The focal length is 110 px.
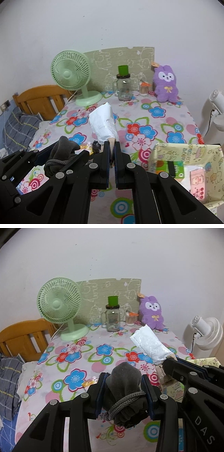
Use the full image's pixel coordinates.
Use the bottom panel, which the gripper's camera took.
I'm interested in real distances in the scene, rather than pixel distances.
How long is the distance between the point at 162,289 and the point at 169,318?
232 mm

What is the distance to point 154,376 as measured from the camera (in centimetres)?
30.9

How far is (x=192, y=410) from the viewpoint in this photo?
1.46 inches

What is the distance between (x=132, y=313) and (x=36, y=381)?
0.58 meters

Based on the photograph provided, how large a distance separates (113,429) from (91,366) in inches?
9.06

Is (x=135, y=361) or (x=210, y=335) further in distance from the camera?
(x=210, y=335)

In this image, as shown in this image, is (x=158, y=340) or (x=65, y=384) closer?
(x=158, y=340)

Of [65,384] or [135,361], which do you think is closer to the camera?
[65,384]

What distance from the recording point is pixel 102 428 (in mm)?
187

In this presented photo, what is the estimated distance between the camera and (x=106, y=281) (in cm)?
55.7

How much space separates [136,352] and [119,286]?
0.41m

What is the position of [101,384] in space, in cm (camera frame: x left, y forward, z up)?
(1.1, 8.9, -4.0)

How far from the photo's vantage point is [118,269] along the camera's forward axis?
519 mm

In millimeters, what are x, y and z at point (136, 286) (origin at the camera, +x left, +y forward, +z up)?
(-144, 582, 330)

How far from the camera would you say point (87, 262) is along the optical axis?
0.48 m

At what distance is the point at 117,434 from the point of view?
173 mm

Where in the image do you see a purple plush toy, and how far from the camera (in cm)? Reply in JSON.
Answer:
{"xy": [152, 312], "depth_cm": 55.1}

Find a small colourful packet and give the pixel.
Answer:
[87, 383]

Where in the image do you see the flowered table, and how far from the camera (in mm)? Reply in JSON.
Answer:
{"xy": [81, 358], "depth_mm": 408}

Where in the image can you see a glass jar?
(112, 317)

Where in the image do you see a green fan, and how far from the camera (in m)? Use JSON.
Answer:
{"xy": [60, 307], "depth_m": 0.394}

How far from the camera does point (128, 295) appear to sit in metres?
0.61
